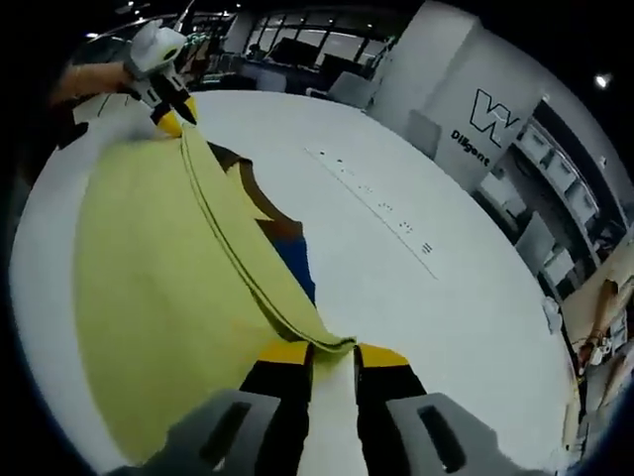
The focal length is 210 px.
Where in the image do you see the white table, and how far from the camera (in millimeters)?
[426, 278], 228 millimeters

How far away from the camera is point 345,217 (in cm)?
23.9

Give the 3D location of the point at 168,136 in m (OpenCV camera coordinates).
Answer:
(-0.237, -0.166, 0.207)

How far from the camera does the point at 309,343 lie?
10.3cm

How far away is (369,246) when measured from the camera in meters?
0.224

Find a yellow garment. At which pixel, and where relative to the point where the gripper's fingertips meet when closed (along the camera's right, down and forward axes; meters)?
(158, 278), offset (-0.129, -0.035, -0.019)

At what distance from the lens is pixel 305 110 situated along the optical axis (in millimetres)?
507

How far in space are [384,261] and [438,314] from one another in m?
0.086

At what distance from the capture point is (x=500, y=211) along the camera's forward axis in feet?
4.205

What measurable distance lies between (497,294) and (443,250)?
16.1 cm

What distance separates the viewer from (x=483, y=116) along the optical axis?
1444 millimetres

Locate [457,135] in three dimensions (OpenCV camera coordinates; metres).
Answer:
(1.431, -1.259, 1.755)

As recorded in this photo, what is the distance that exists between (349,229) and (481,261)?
30.4 centimetres

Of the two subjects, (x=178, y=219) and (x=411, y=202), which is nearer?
(x=178, y=219)

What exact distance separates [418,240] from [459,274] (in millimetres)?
84

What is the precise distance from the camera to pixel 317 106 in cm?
60.0

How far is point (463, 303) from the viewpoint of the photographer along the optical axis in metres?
0.227

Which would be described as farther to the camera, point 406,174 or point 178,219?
point 406,174

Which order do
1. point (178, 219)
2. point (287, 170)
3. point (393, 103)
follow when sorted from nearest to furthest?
1. point (178, 219)
2. point (287, 170)
3. point (393, 103)
